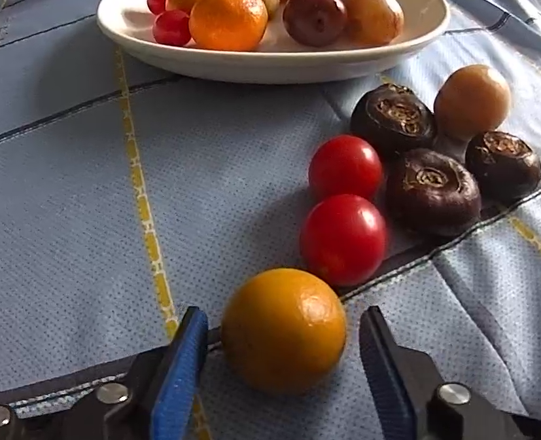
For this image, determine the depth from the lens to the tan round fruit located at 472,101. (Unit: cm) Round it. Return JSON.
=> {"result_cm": 17}
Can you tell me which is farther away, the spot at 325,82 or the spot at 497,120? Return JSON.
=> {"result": "spot at 325,82"}
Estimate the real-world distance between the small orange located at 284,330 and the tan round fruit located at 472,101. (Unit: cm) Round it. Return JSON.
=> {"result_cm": 15}
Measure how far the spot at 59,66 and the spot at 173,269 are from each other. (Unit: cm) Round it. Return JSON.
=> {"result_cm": 21}
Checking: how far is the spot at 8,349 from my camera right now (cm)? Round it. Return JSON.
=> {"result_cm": 13}
